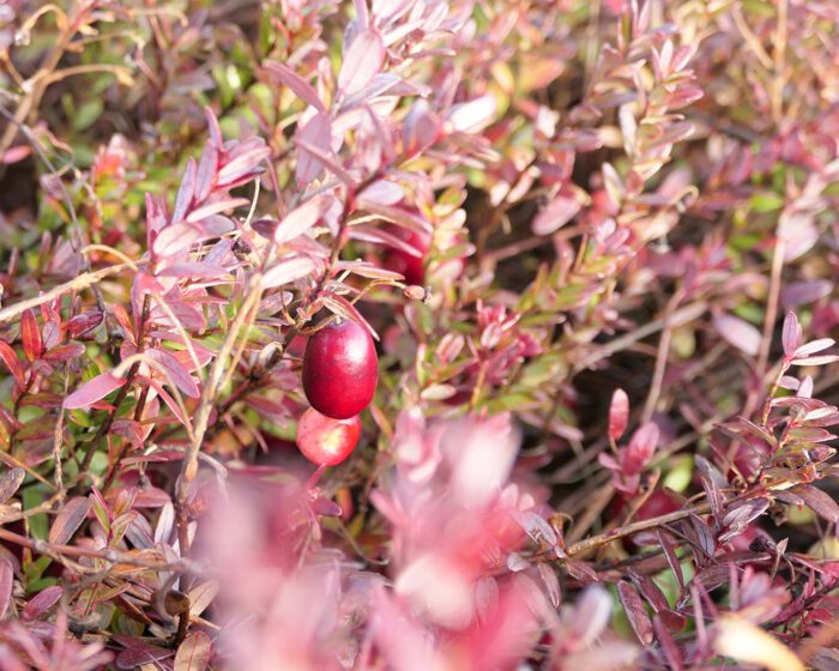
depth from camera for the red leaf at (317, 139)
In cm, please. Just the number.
20.7
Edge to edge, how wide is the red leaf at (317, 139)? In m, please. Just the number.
0.006
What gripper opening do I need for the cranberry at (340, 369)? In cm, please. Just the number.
1.4
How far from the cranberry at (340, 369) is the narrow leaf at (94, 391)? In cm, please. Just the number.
4.5
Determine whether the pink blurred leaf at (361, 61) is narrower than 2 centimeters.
yes
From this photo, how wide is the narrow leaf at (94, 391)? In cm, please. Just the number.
0.4
